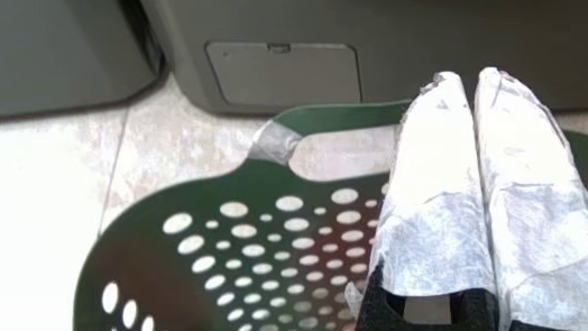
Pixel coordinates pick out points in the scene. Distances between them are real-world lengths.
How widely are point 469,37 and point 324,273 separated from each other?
0.955 ft

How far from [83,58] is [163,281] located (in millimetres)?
383

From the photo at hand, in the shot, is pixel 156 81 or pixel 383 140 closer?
pixel 383 140

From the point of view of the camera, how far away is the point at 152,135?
3.017ft

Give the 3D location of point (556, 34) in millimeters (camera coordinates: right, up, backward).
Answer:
(269, 135, -718)

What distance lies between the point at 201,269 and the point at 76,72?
0.393m

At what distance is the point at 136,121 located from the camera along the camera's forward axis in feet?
3.061

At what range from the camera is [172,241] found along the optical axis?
0.536 meters

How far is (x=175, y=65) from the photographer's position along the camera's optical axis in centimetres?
84.9

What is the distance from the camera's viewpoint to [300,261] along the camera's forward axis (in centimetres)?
59.6

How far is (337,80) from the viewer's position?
81.3cm

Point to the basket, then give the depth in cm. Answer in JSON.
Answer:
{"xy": [183, 281], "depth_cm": 57.3}

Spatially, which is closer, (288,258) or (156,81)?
(288,258)

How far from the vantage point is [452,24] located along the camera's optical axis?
71.5cm

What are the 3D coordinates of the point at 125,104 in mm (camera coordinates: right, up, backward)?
(-204, 77, -946)

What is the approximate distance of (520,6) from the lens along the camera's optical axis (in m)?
0.689

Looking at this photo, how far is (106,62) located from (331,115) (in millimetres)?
473
